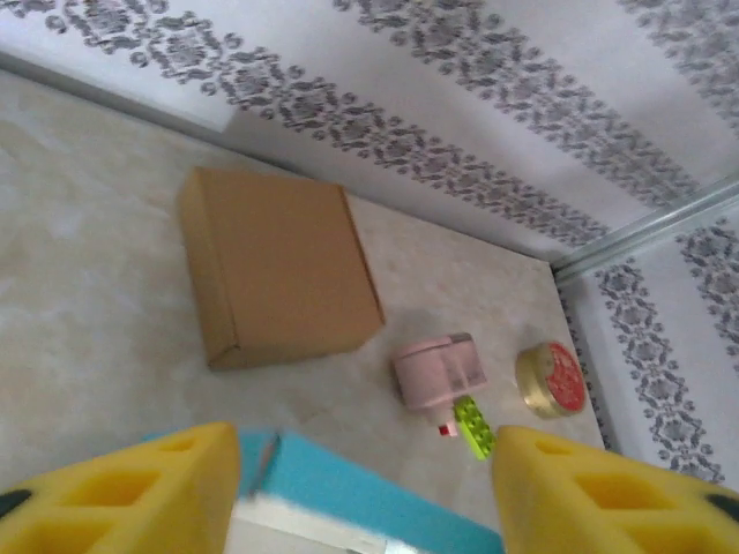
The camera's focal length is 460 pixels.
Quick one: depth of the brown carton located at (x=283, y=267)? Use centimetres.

approx. 37.4 centimetres

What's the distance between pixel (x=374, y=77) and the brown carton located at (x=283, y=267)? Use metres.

approx. 0.203 metres

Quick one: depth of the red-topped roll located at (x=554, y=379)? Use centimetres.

approx. 57.4 centimetres

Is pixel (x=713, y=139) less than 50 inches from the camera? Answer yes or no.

yes

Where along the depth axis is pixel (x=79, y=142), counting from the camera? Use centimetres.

approx. 36.5 centimetres

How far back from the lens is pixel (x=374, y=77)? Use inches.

approx. 16.8 inches

